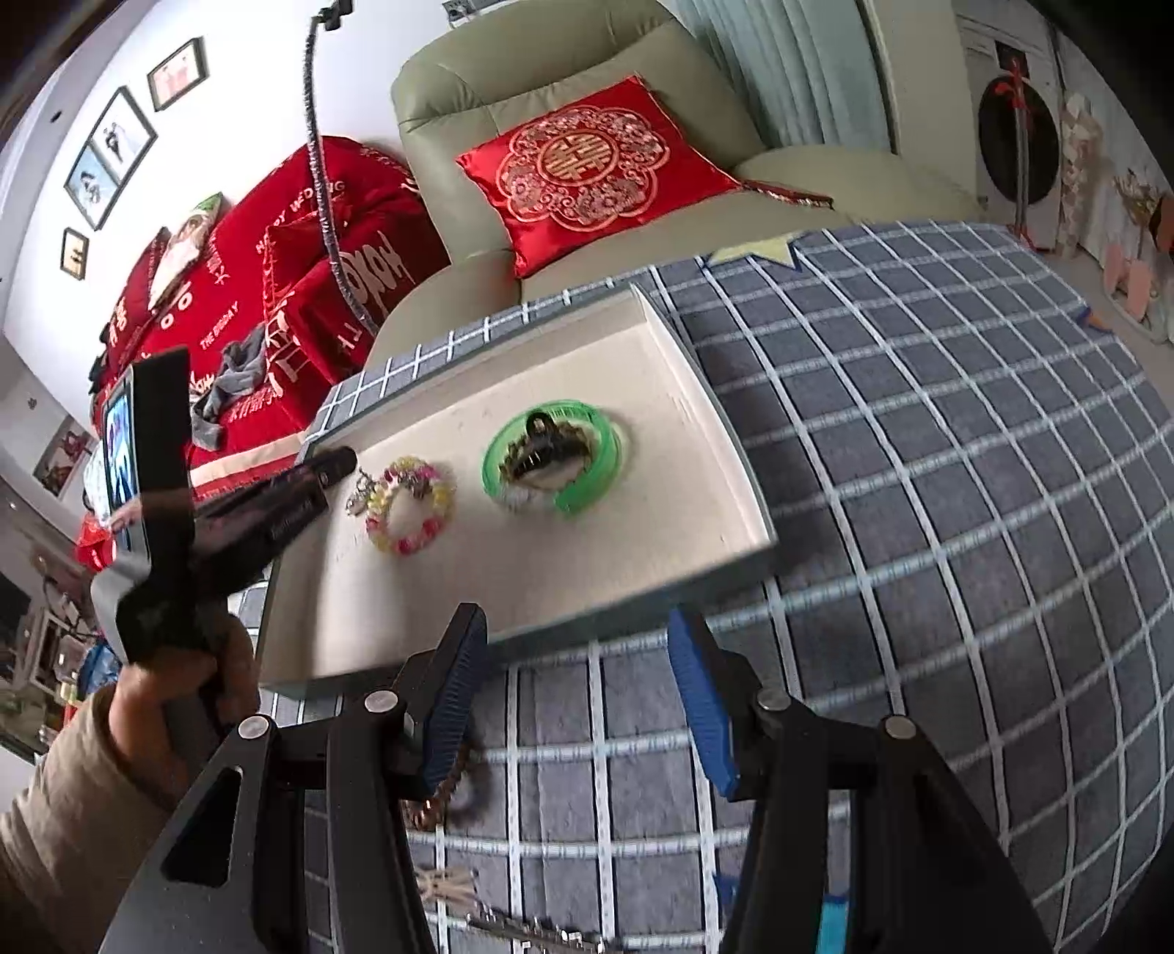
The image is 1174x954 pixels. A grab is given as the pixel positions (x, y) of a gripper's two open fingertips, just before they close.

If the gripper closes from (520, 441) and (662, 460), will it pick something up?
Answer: No

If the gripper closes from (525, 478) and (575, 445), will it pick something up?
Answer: No

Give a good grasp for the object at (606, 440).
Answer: [[483, 506], [618, 417]]

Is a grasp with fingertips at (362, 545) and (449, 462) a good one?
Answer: Yes

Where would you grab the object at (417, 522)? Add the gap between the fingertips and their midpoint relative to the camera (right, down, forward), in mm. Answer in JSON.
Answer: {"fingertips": [[366, 560], [448, 462]], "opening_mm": 84, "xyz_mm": [-108, 6, 277]}

